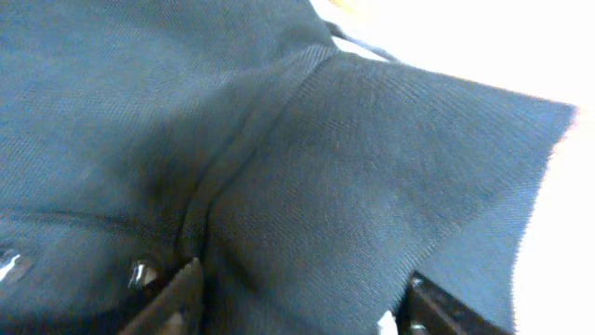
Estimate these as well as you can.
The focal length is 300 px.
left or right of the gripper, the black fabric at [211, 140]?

left

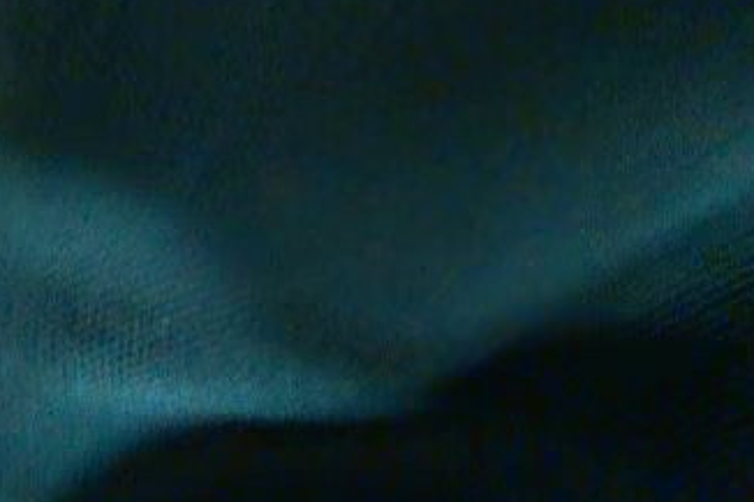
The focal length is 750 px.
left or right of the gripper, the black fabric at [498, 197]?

right

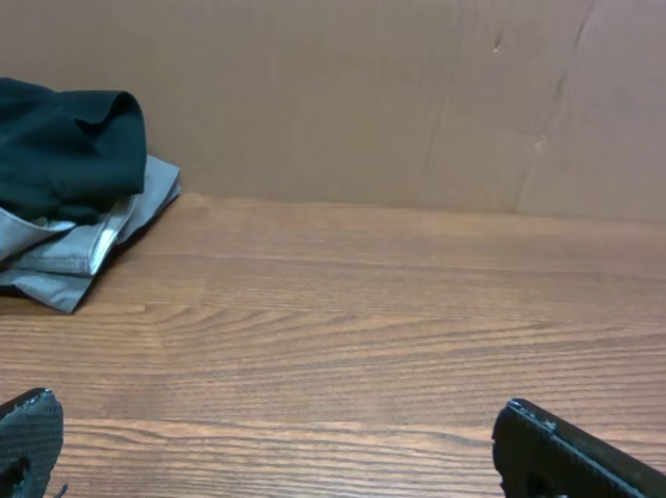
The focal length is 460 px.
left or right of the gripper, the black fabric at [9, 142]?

left

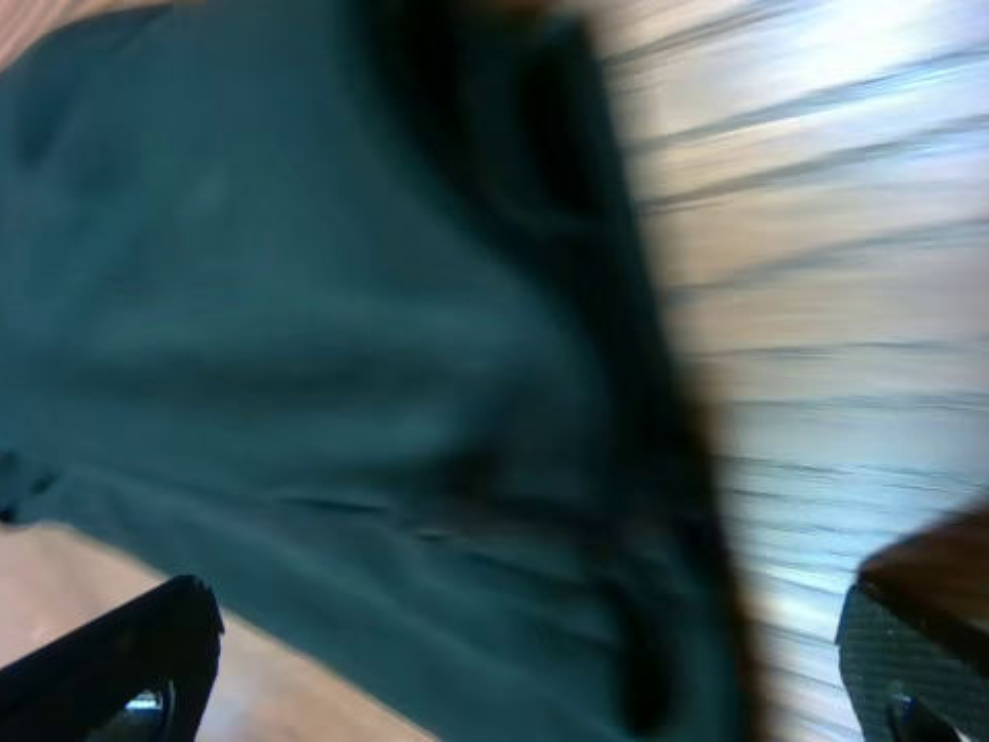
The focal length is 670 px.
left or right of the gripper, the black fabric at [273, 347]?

left

